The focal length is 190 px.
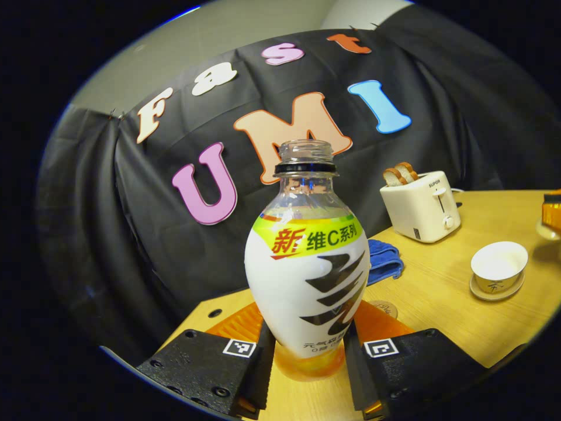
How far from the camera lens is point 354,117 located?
0.643m

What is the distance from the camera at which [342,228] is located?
7.1 centimetres

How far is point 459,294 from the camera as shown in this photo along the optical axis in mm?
156

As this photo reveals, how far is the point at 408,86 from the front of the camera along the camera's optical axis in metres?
0.546

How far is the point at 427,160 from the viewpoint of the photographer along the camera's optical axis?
58.3 centimetres

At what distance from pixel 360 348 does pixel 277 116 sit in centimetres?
79.7

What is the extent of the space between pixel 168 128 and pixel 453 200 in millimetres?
1222

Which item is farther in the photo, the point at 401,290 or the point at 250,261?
the point at 401,290

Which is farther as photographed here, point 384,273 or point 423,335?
point 384,273

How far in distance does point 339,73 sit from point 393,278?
94.8cm

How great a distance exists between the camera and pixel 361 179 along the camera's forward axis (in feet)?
2.214

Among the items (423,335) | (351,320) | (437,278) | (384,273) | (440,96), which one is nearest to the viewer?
(423,335)

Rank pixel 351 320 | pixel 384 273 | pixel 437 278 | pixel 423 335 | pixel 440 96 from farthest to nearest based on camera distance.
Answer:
pixel 440 96, pixel 384 273, pixel 437 278, pixel 351 320, pixel 423 335

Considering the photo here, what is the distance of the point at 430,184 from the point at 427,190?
0.068 feet

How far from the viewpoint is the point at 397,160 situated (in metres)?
0.628

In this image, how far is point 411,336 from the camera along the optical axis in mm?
53

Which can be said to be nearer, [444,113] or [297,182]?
[297,182]

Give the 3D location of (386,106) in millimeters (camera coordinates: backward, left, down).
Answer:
(-603, -438, -531)

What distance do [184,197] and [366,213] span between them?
790mm

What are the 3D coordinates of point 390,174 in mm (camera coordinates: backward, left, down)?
(-486, -327, -127)

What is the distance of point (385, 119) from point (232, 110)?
0.666m

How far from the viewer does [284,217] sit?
0.075 metres

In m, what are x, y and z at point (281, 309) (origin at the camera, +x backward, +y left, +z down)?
(-0.073, 0.001, 0.049)
